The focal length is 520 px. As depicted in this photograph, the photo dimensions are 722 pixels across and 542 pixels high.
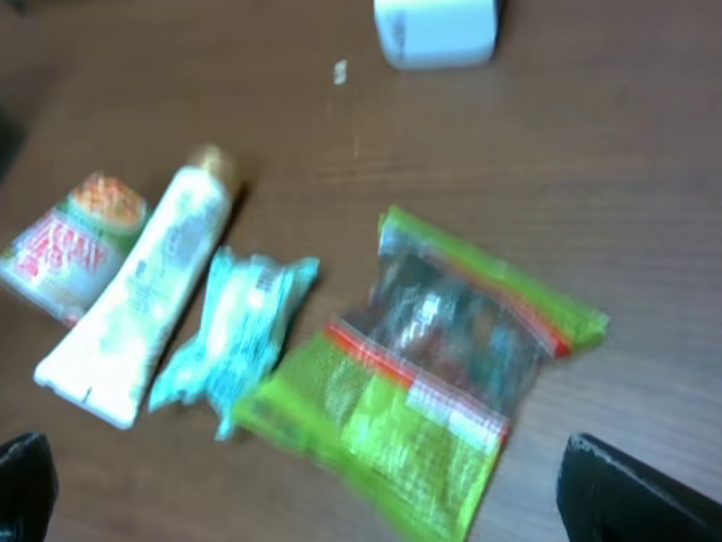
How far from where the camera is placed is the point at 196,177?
0.39 metres

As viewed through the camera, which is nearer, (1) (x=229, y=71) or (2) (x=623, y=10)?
(2) (x=623, y=10)

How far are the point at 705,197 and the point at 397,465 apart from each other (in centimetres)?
22.6

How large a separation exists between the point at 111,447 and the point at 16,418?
11.3cm

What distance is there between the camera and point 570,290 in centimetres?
31.0

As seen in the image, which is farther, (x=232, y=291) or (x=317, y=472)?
(x=232, y=291)

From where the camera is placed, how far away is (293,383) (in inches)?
11.79

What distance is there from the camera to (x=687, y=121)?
0.34 m

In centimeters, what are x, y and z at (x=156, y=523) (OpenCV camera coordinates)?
(-13.2, 16.3, 32.3)

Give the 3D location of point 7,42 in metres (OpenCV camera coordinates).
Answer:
(-0.556, -0.360, 0.757)

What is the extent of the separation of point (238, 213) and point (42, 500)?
35.2 centimetres

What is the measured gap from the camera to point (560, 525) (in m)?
0.26

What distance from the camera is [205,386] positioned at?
31.6 centimetres

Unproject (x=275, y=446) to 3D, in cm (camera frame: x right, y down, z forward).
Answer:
(-5.4, 11.0, 32.3)

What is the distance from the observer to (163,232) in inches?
14.65

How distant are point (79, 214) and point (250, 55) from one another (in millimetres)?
247

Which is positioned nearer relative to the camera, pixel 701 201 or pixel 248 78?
pixel 701 201

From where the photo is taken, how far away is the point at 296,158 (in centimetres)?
42.9

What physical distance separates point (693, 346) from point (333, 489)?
0.20 m

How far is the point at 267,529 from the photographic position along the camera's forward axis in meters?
0.30

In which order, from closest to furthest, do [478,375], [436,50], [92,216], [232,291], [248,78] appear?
[478,375] < [232,291] < [92,216] < [436,50] < [248,78]

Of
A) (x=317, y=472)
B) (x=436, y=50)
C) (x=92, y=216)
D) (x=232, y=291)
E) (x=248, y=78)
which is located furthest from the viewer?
(x=248, y=78)

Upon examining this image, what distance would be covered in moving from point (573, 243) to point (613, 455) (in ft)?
0.84
